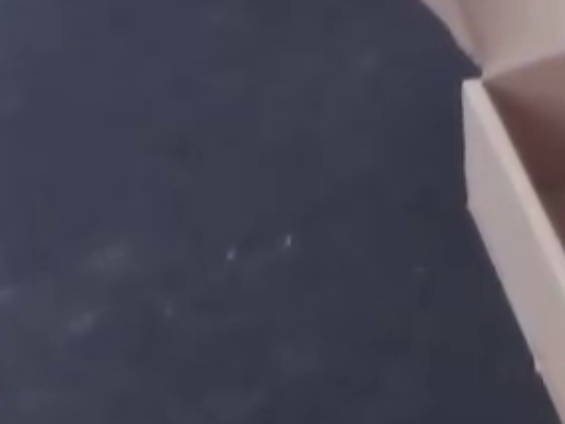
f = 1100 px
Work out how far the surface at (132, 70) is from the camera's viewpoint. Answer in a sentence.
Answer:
The surface at (132, 70) sits 0.526 m from the camera.
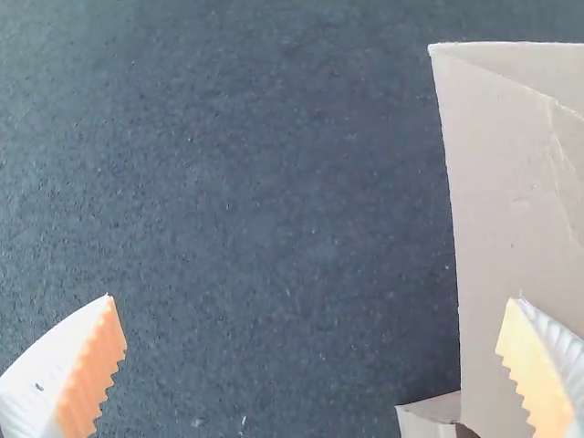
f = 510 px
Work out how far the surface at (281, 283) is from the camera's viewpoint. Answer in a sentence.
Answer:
The surface at (281, 283) sits 0.261 m from the camera.
